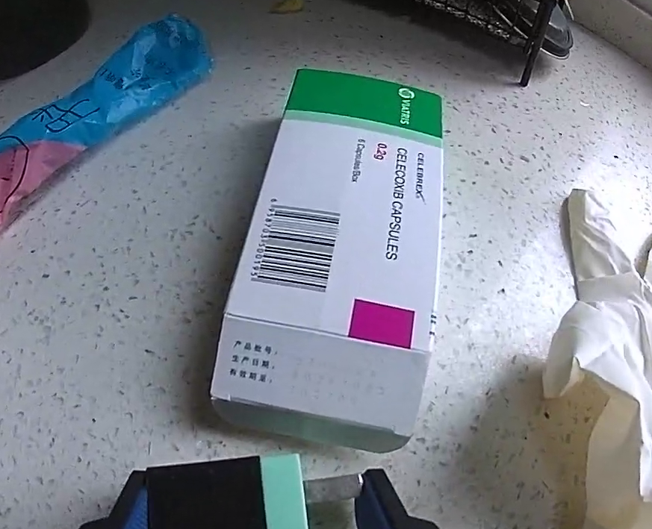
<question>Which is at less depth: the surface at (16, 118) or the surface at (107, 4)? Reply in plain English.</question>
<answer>The surface at (16, 118) is closest.</answer>
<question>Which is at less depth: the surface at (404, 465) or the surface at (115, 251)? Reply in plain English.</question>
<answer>The surface at (404, 465) is closest.</answer>
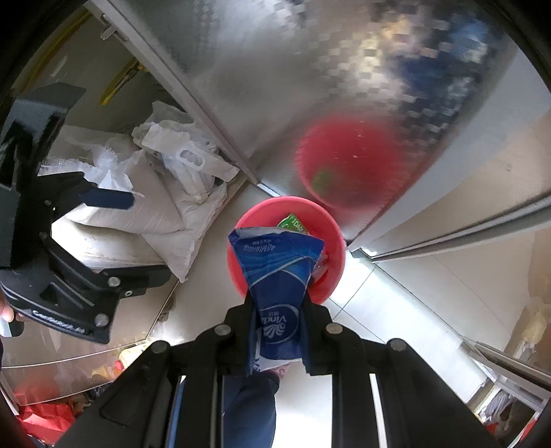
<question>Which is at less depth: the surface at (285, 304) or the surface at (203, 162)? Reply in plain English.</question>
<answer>The surface at (285, 304) is closest.</answer>
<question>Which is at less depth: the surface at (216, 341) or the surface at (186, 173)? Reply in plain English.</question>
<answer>The surface at (216, 341) is closest.</answer>
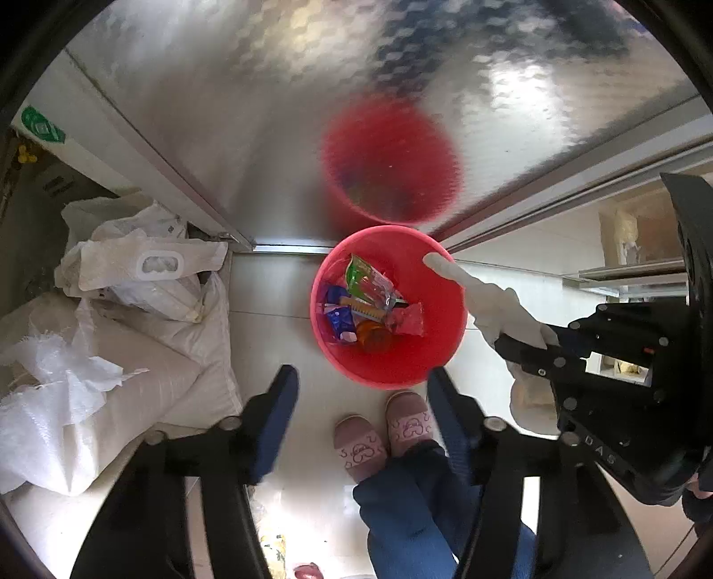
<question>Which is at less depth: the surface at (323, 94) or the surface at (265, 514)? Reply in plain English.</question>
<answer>The surface at (323, 94) is closest.</answer>
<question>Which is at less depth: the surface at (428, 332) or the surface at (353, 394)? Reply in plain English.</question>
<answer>The surface at (428, 332) is closest.</answer>
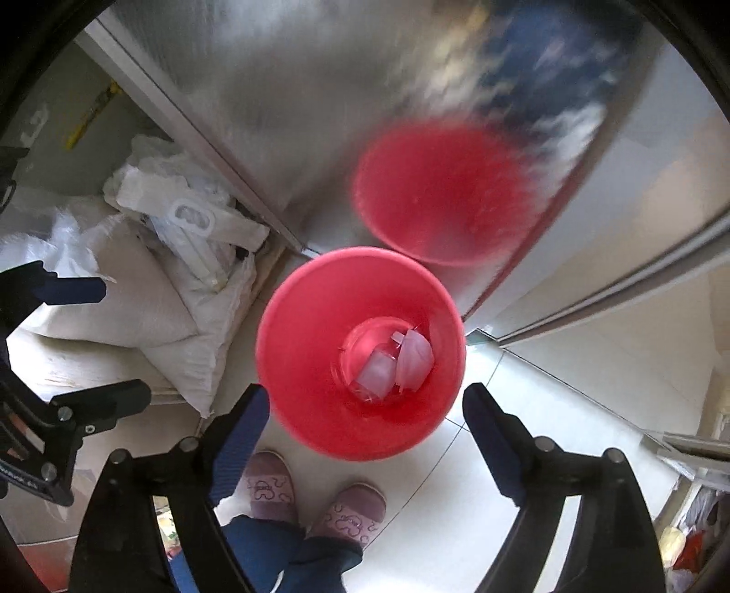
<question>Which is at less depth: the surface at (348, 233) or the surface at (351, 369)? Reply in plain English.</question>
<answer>The surface at (348, 233) is closest.</answer>
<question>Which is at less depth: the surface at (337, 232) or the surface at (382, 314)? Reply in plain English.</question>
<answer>The surface at (337, 232) is closest.</answer>
